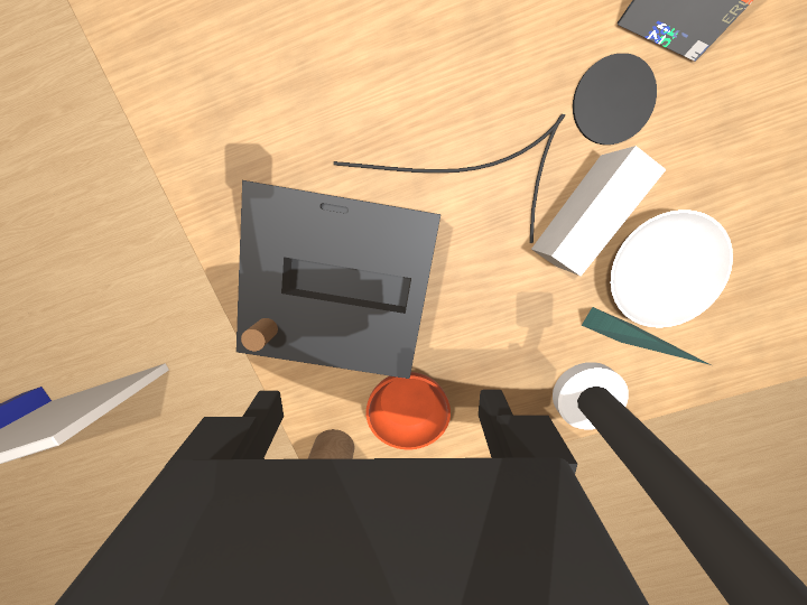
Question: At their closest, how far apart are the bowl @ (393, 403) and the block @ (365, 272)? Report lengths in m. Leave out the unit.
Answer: 0.013

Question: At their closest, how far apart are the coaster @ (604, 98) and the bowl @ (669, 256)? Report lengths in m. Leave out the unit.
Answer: 0.088

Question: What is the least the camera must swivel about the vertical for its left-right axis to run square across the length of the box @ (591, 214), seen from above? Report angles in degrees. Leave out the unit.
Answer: 31

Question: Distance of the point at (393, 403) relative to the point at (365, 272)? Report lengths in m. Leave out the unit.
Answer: 0.190

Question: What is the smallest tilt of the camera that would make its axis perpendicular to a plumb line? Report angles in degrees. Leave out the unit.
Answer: 74

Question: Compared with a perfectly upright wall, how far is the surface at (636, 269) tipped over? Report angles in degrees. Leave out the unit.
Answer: 90

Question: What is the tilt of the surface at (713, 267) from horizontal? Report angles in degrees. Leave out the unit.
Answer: 46

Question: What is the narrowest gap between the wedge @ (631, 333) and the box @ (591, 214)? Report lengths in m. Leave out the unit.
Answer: 0.072

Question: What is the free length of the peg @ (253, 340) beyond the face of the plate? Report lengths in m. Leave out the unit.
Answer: 0.035

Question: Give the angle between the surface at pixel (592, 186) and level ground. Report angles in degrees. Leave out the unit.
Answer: 90

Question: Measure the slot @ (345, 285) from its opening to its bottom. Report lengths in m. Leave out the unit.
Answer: 0.027

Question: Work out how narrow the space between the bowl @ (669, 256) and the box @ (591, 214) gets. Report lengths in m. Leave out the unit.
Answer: 0.032

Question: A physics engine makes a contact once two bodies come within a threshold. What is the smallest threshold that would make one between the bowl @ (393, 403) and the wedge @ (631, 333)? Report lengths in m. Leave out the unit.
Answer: 0.192

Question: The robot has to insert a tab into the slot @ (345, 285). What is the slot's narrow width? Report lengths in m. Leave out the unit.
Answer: 0.039

